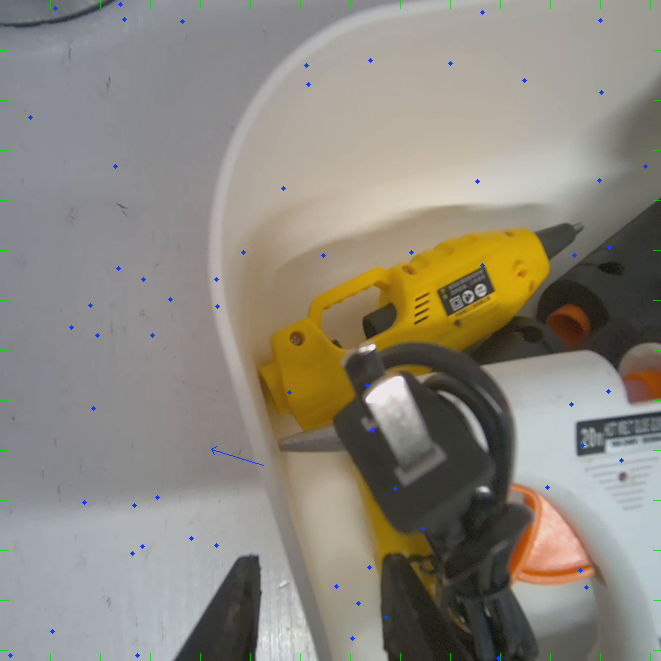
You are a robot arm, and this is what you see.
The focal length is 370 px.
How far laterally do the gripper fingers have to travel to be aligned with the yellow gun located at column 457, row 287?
right by 0.055 m
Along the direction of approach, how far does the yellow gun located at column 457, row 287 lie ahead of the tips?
0.055 m
